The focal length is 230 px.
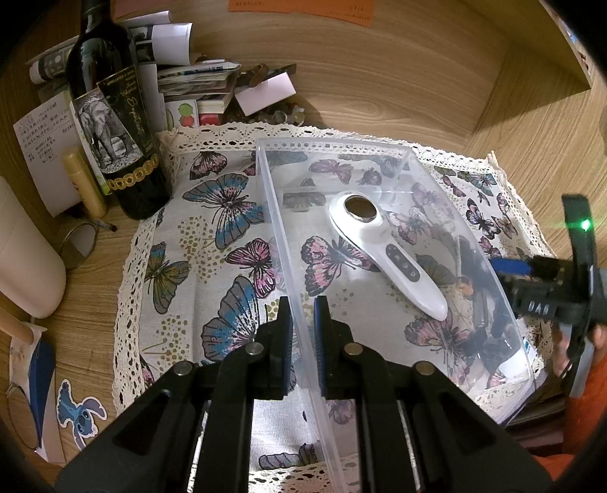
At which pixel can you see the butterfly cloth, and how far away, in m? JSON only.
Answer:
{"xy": [213, 227], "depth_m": 0.212}

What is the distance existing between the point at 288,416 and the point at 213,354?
0.069 m

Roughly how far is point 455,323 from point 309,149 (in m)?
0.216

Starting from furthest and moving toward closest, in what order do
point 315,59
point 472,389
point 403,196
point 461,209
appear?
point 461,209, point 315,59, point 403,196, point 472,389

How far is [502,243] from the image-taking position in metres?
0.269

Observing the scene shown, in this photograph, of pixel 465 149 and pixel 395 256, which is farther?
pixel 465 149

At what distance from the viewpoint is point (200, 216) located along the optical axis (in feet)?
0.711

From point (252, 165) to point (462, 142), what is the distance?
482mm

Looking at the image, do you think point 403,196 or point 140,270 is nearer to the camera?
point 140,270

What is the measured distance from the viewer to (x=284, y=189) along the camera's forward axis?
22.7cm

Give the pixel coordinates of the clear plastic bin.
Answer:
(379,146)

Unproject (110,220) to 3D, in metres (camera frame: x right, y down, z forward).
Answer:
(-0.234, -0.030, 0.211)

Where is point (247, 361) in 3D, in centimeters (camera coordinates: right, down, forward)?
(-1.9, 4.0, 7.1)

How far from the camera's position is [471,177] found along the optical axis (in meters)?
0.355

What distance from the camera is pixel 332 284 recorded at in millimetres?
195

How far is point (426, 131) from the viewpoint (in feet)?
1.288

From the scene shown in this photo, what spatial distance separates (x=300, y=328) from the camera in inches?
4.02

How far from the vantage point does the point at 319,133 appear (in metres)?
0.279

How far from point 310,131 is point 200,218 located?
172 millimetres
